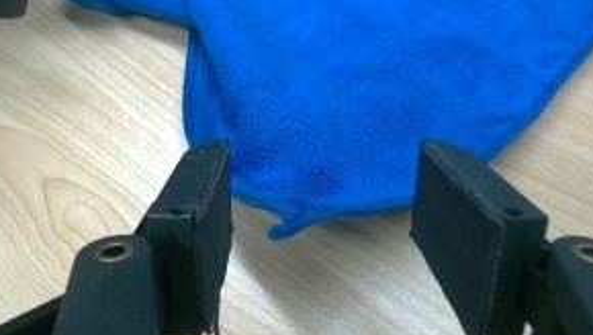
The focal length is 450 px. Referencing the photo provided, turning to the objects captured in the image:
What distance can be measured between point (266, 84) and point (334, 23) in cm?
6.1

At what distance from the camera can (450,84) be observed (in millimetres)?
202

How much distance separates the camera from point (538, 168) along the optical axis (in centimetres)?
17.8

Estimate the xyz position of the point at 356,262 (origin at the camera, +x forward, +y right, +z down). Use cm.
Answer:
(16.2, 2.2, 3.4)

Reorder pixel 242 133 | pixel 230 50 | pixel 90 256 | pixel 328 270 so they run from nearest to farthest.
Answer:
pixel 90 256 → pixel 328 270 → pixel 242 133 → pixel 230 50

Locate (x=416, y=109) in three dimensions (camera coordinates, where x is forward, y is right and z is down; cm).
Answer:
(19.6, 5.3, -2.6)

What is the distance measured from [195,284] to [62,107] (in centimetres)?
18.0

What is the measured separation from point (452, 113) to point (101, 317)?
17.2 cm

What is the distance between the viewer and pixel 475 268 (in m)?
0.078

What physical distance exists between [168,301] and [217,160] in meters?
0.031

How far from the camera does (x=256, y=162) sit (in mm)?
182

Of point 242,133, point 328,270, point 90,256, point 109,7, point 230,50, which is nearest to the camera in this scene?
point 90,256

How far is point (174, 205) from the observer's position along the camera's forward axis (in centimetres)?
7.5

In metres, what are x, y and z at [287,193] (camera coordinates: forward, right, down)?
(0.174, -0.004, 0.010)

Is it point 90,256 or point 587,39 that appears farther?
point 587,39

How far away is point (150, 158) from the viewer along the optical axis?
0.194m

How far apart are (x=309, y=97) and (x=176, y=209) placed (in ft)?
0.429

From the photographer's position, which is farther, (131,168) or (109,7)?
(109,7)

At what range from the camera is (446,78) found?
205 mm

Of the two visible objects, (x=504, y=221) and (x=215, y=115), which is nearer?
(x=504, y=221)

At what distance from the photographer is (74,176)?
0.192m

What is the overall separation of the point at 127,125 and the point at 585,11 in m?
0.233

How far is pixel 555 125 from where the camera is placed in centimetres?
18.9
